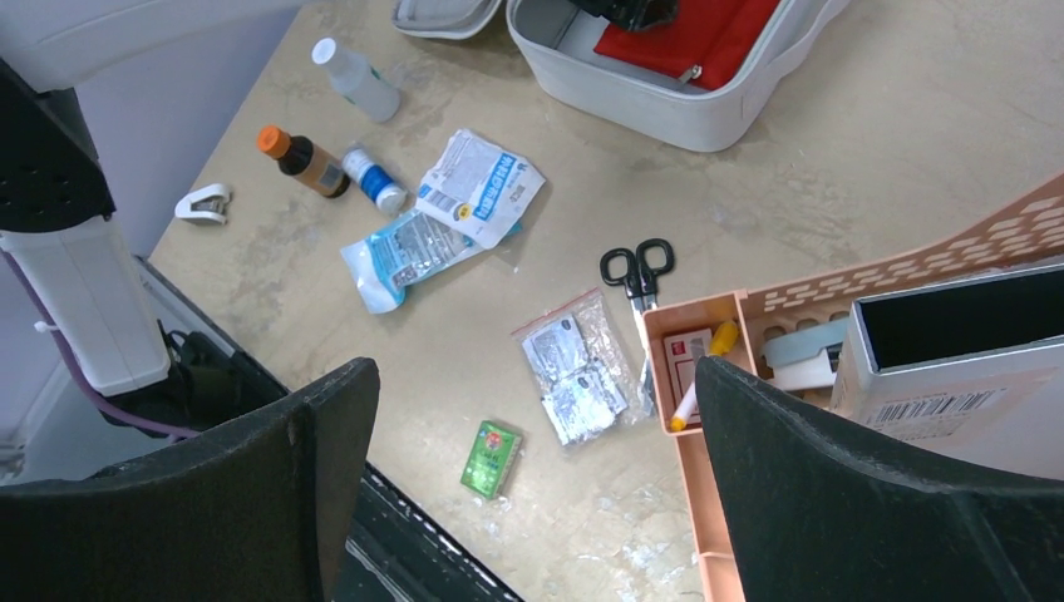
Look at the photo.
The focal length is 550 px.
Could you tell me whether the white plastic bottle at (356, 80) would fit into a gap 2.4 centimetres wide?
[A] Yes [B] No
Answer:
B
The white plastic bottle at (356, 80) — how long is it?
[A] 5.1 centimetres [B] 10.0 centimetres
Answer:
B
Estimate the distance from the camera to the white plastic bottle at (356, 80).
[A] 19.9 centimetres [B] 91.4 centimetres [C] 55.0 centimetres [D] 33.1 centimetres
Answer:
C
